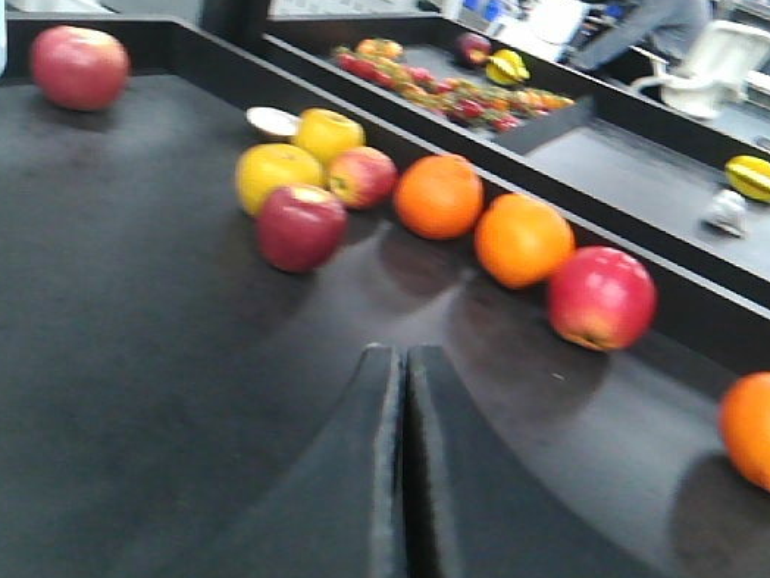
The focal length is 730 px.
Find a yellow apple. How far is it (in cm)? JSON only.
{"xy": [268, 166], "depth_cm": 70.8}
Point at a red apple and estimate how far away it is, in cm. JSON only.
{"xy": [601, 293], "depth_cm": 66.6}
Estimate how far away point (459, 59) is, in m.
1.659
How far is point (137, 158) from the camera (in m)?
0.771
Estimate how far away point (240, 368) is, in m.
0.528
